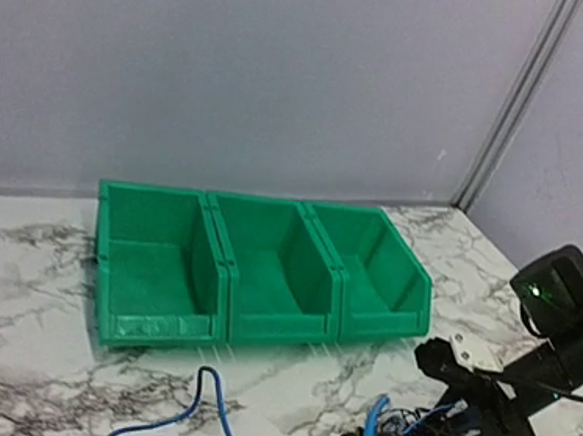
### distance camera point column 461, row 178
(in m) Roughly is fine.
0.98m or so.

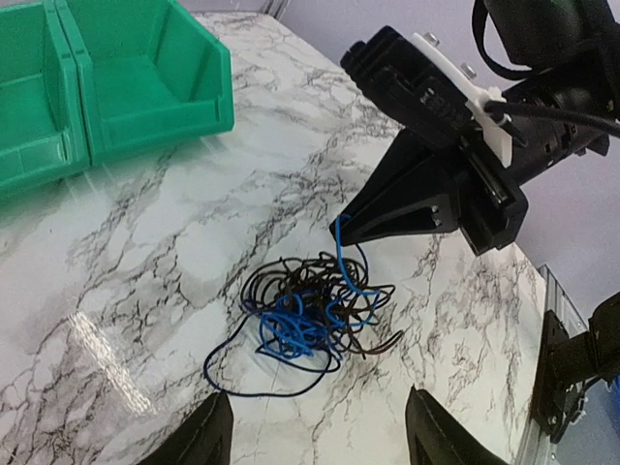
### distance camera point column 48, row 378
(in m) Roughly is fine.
0.12m or so.

